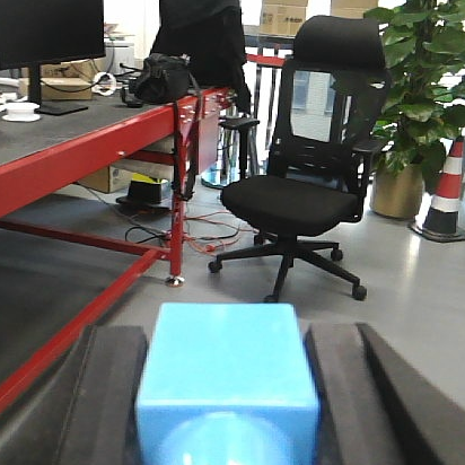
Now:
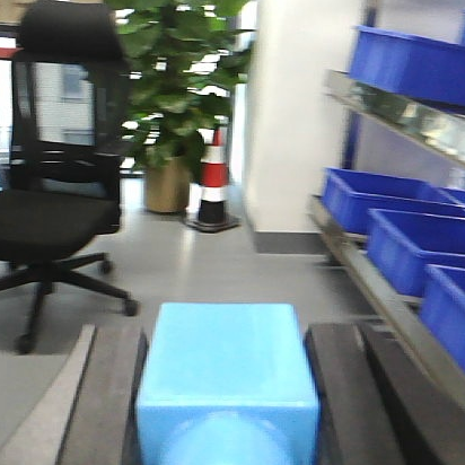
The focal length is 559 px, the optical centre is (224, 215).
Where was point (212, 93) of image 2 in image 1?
[460, 104]
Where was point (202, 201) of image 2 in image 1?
[433, 210]
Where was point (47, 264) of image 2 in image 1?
[293, 241]
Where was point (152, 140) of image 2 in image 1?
[388, 147]
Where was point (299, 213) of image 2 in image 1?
out of view
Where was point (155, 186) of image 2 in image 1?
[386, 191]
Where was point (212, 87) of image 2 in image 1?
[460, 99]
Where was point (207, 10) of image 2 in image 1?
[464, 26]
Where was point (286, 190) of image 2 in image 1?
out of view
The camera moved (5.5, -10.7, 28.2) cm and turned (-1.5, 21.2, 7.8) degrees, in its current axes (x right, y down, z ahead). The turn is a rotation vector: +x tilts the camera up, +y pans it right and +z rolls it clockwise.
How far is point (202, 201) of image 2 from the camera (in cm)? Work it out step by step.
Same point in image 1: (433, 210)
Lens distortion: small
Corrected for the turn = (433, 210) rotated by (1.5, -21.2, -7.8) degrees = (214, 183)
Disparity in y = 183 - 201 = -18 px
Pixels from centre = 183 - 215 = -32 px
Depth = (focal length * move down - pixels from centre * move ahead) / disparity = (559 * (-10.7) - (-32) * 28.2) / (-18) = (-5981.3 - (-902.4)) / (-18) = -5078.9 / (-18) = 282.2 cm
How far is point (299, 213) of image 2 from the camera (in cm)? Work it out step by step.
Same point in image 1: out of view, so can't triangulate
Depth ~ 252.9 cm
